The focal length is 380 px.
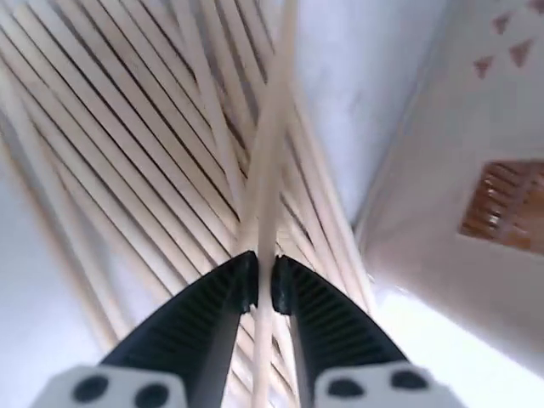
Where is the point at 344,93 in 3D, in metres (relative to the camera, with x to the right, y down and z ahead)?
(0.026, -0.045, 0.156)

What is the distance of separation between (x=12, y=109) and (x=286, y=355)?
13.4 cm

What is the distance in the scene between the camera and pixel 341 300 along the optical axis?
106 millimetres

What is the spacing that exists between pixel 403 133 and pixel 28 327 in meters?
0.17

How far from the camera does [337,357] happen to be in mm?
85

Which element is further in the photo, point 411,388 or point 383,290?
point 383,290

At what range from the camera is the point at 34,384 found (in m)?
0.14

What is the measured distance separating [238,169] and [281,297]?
0.06m

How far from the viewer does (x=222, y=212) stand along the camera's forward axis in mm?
151

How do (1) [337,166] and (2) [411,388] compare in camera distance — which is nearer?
(2) [411,388]

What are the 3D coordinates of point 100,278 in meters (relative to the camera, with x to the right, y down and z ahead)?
(-0.067, 0.028, 0.144)

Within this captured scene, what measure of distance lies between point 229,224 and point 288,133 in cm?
4.3

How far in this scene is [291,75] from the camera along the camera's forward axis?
15.1cm

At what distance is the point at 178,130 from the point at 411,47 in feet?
0.33

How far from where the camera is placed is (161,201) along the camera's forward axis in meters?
0.15

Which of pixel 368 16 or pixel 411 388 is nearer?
pixel 411 388

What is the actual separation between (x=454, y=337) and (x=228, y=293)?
125mm

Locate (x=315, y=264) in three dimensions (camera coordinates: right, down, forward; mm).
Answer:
(15, 26, 163)

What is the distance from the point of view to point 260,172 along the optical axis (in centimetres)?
15.1

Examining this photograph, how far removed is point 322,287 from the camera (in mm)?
112

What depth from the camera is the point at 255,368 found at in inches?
5.95
